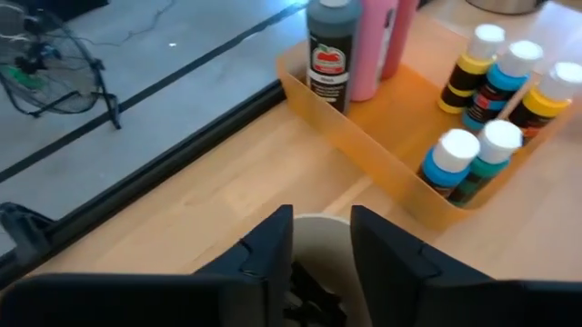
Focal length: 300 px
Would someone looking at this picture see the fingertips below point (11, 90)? Yes.
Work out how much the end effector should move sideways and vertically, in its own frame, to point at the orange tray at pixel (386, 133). Right by 0.099 meters, then down by 0.026 meters.
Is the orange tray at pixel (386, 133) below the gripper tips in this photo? No.
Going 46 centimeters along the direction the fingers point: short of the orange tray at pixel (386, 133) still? No.
